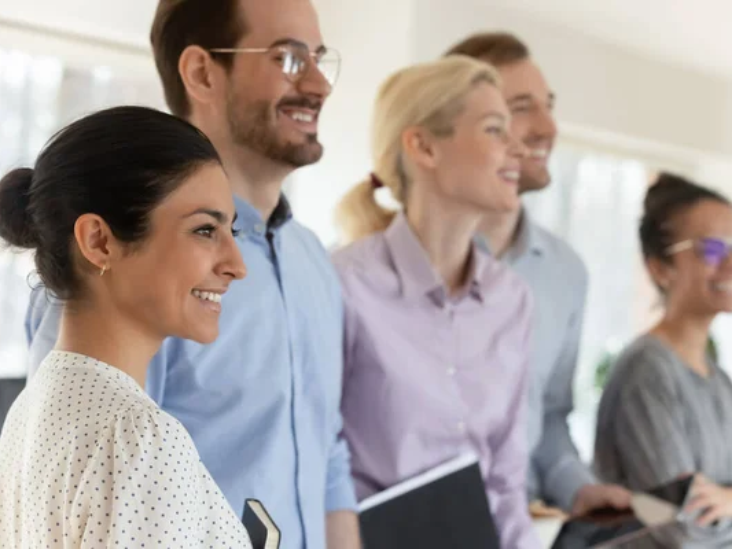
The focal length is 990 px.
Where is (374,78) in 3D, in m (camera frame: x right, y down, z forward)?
(0.03, -0.77, 3.93)

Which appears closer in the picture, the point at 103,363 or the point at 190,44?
the point at 103,363

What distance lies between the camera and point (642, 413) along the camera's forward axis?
2.00 meters

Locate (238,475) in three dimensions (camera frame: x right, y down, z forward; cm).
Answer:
(-15, 24, 119)

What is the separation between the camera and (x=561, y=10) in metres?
4.53

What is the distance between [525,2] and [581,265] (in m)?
2.46

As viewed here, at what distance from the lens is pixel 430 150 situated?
177 cm

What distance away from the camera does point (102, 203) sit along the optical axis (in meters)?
0.93

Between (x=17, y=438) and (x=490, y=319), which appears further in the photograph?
(x=490, y=319)

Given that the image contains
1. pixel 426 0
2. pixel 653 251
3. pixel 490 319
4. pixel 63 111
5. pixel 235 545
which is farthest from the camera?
pixel 426 0

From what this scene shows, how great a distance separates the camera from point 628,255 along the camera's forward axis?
5.64m

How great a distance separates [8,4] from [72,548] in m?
2.73

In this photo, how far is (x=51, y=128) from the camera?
11.3 feet

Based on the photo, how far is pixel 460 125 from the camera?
174 centimetres

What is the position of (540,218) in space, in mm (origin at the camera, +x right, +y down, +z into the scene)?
(925, -295, 5257)

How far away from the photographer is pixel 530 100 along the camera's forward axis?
216 centimetres

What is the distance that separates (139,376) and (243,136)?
42 cm

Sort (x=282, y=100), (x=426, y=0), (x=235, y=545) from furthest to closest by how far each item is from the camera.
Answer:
(x=426, y=0), (x=282, y=100), (x=235, y=545)

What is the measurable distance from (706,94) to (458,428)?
4.58 meters

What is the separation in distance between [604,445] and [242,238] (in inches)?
43.1

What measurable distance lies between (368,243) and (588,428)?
13.3 feet

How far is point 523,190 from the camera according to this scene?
85.1 inches

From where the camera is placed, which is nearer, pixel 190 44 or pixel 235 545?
pixel 235 545
